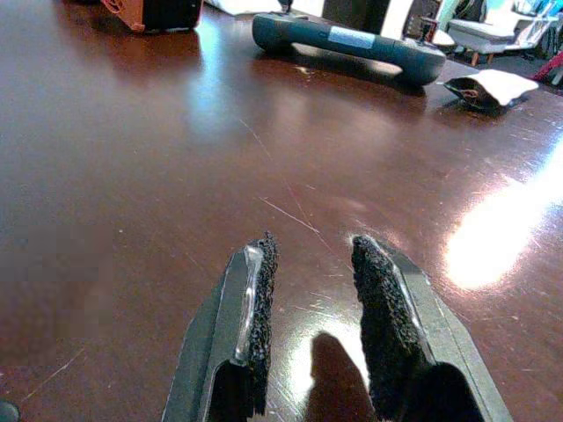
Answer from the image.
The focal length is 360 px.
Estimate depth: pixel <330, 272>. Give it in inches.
Depth: 5.5 in.
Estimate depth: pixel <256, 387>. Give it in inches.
Depth: 2.8 in.
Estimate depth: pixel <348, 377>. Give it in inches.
Depth: 4.2 in.
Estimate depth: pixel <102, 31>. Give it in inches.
Depth: 14.8 in.
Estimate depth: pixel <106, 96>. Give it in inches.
Depth: 9.6 in.
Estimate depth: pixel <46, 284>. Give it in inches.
Depth: 4.6 in.
